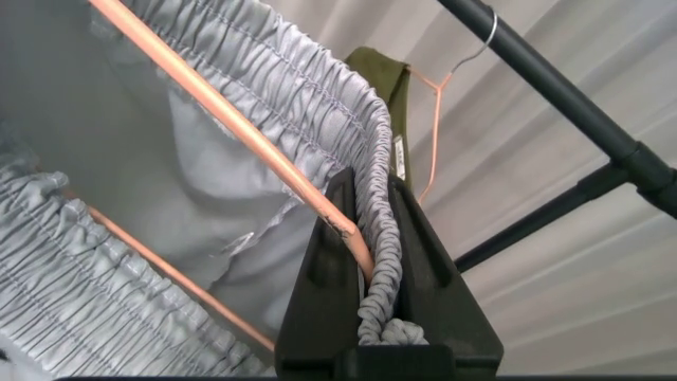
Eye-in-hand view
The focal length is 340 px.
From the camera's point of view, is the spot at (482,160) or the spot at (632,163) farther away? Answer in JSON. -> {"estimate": "spot at (482,160)"}
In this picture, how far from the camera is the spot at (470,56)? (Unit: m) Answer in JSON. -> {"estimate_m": 0.960}
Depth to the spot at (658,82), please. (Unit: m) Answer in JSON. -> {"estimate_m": 0.797}
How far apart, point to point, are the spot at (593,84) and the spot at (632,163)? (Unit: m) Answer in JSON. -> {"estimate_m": 0.667}
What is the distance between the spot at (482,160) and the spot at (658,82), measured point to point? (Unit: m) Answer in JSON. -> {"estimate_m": 0.444}
